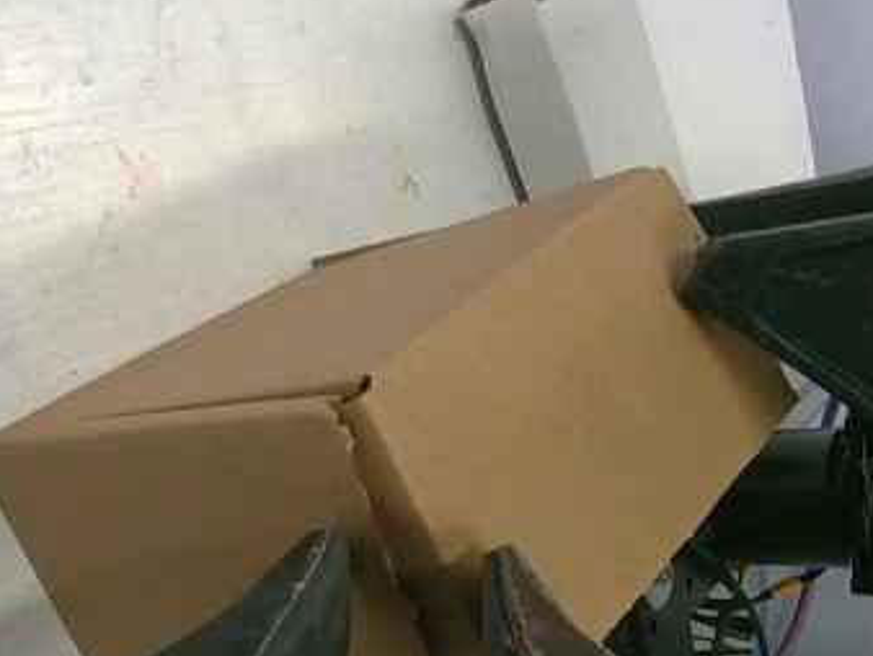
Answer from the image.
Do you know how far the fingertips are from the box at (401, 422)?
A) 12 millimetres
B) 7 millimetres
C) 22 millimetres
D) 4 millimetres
C

